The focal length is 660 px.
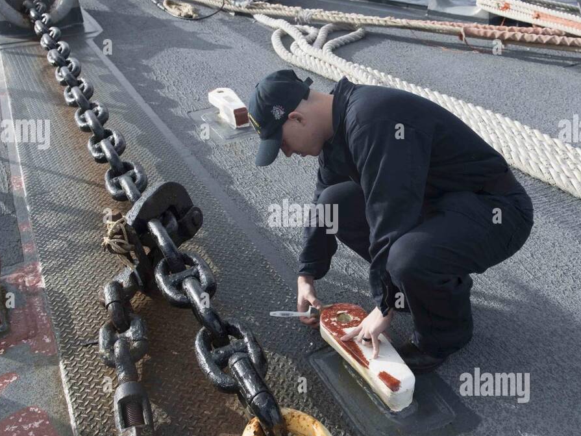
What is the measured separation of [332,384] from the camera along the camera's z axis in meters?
1.74

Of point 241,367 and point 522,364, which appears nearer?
point 241,367

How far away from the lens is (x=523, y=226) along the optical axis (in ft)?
5.80

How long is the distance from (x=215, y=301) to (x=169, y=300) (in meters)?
0.44

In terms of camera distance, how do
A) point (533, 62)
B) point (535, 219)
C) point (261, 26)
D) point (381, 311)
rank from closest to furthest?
1. point (381, 311)
2. point (535, 219)
3. point (533, 62)
4. point (261, 26)

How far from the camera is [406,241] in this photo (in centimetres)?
161

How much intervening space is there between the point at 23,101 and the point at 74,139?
2.22 feet

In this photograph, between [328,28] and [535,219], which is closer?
[535,219]

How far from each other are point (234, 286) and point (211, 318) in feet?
2.03

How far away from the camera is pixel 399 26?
14.4ft

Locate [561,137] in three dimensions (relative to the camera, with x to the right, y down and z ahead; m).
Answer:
(1.27, -0.38, 3.08)

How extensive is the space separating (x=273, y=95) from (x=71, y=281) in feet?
3.20

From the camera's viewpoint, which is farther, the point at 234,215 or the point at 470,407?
the point at 234,215

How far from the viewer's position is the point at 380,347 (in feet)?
5.58

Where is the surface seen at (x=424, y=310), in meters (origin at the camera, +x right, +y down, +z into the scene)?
(0.35, 0.24, 1.69)

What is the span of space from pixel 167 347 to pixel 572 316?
1.21 metres

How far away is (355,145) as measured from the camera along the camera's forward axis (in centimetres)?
163

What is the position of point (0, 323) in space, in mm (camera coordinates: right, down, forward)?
(-875, 320, 1990)

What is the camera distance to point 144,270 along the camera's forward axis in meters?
1.90

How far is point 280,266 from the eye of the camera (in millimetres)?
2234

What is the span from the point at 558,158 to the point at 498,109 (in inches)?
33.1

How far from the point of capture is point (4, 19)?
4.64 metres

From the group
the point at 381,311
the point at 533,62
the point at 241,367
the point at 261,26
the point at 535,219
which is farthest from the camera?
the point at 261,26
